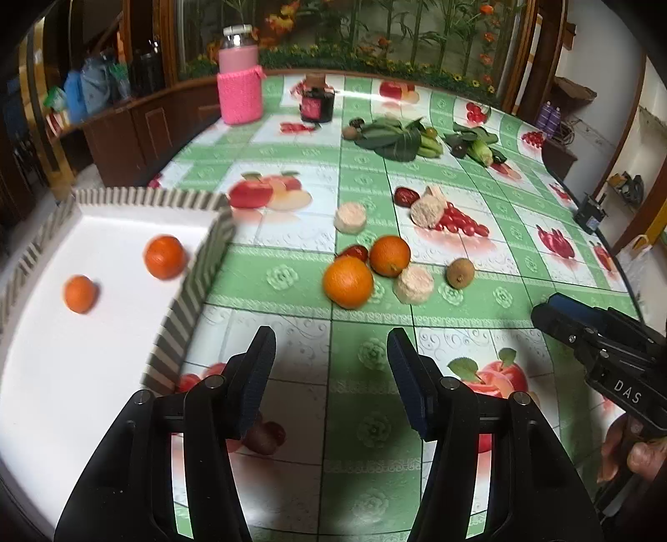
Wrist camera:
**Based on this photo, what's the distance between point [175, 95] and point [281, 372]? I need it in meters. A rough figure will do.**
The distance of point [175, 95] from point [281, 372] is about 1.44 m.

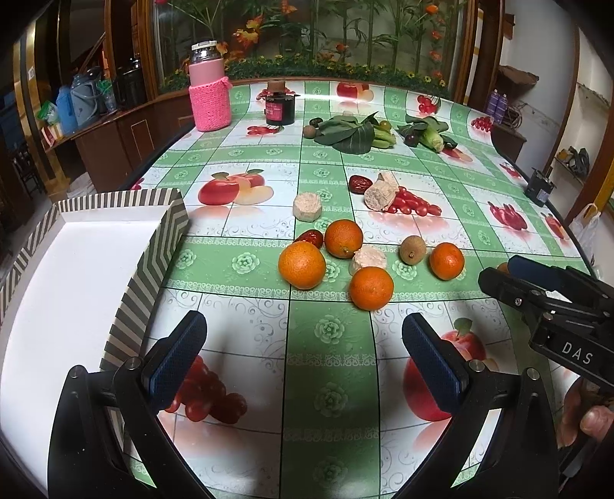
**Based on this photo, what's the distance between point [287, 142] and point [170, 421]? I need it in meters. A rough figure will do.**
The distance of point [287, 142] from point [170, 421] is about 0.38 m.

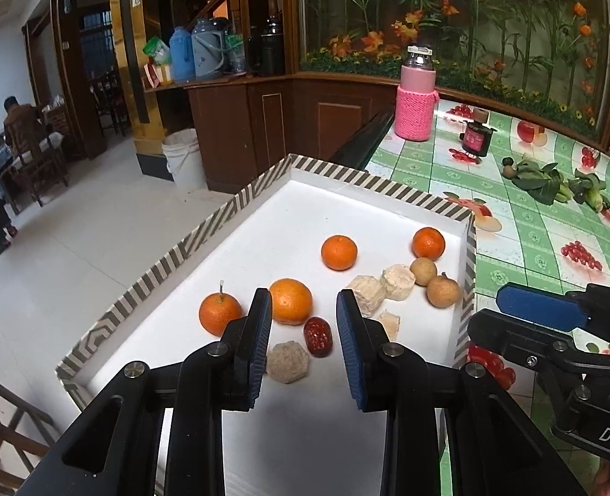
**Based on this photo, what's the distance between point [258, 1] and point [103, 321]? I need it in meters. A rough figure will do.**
The distance of point [258, 1] from point [103, 321] is about 1.65 m.

